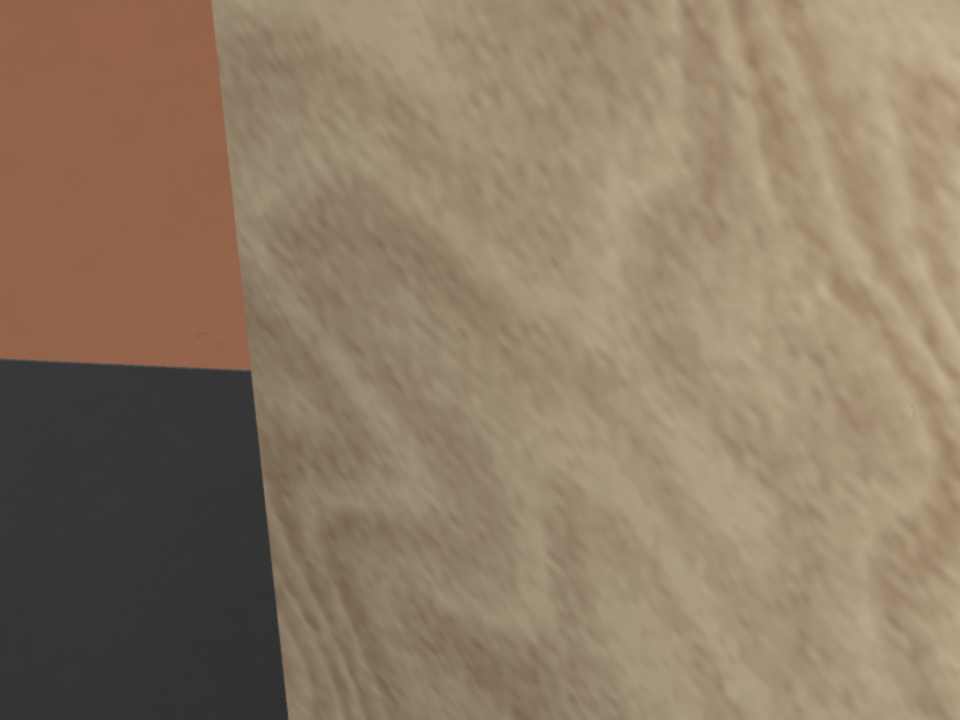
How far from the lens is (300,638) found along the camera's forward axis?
2.192 ft

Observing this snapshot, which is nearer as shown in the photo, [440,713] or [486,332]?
[486,332]

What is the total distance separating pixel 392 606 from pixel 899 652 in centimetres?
13.3

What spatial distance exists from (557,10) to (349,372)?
0.115 m

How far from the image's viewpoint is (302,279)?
59.0 cm

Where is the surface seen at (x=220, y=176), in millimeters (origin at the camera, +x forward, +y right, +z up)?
(1970, -117, 83)

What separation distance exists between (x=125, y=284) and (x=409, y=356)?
4.477 feet

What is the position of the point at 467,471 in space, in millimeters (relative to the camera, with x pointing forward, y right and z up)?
(583, -2, -15)

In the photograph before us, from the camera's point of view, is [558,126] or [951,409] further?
[558,126]

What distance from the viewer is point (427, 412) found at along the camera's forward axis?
1.910ft

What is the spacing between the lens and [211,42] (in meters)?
2.021

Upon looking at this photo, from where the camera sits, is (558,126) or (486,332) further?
(486,332)

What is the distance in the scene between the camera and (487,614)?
23.82 inches

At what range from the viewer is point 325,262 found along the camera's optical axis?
581mm

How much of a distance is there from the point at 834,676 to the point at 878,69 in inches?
4.34

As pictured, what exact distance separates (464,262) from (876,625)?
73mm

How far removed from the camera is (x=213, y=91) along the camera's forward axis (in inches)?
78.82

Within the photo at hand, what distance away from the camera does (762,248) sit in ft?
1.590

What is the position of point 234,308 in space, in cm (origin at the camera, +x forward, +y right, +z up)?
(192.2, -10.8, 2.3)

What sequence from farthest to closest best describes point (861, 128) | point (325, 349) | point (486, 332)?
point (325, 349)
point (486, 332)
point (861, 128)

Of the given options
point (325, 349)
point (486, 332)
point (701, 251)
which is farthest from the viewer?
point (325, 349)

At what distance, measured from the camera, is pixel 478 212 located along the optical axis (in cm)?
53.6
